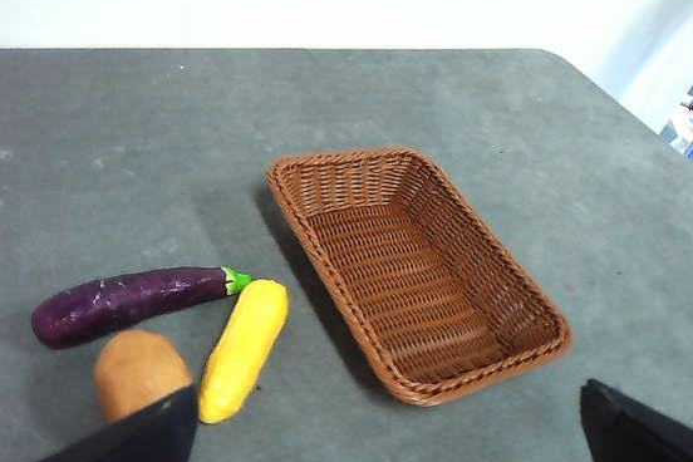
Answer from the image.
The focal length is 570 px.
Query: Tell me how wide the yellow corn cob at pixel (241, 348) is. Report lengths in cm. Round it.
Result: roughly 4 cm
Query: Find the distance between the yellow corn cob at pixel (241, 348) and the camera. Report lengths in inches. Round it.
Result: roughly 17 in
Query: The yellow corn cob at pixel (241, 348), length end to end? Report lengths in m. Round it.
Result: roughly 0.13 m
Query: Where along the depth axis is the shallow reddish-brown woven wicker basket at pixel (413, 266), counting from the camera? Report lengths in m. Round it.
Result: roughly 0.59 m
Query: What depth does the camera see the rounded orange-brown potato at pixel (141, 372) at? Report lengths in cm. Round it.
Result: roughly 37 cm
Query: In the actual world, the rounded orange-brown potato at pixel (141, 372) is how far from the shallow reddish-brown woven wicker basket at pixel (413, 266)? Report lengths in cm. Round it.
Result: roughly 30 cm
